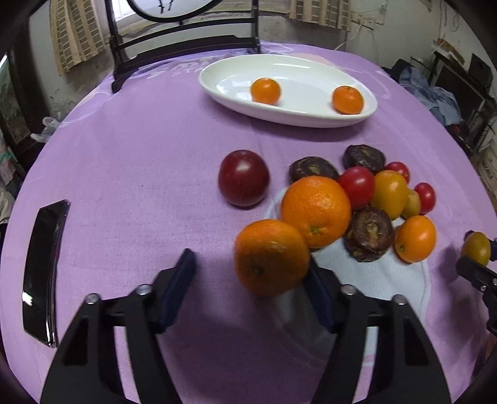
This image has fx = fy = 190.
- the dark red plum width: 3.5 centimeters
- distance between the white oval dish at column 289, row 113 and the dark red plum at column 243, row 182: 8.3 centimeters
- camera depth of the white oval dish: 15.2 centimeters
